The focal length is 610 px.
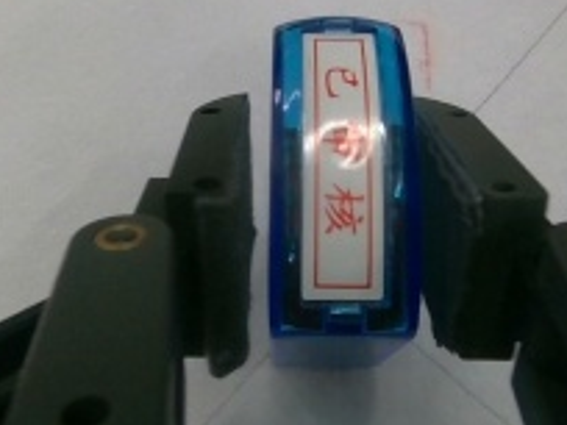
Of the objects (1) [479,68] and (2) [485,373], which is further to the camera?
(1) [479,68]

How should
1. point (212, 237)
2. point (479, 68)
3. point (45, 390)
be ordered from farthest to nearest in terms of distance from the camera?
point (479, 68) > point (212, 237) > point (45, 390)

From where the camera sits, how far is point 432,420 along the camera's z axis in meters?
0.122

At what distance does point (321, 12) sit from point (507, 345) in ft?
0.319

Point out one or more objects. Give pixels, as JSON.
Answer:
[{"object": "blue stamp", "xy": [343, 193]}]

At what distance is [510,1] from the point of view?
0.494ft

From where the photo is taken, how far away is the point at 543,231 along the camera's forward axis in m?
0.079

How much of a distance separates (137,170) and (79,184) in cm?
1.4

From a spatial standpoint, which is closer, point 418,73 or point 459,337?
point 459,337

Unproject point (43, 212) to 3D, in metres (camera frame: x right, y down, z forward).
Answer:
(-0.054, 0.000, 0.136)

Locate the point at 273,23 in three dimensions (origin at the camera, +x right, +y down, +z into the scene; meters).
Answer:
(-0.002, -0.047, 0.150)

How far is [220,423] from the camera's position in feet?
0.401

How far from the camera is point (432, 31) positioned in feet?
0.487

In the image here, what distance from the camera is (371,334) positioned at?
8.9 centimetres

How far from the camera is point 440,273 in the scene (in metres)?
0.093

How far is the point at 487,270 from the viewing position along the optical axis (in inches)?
3.23
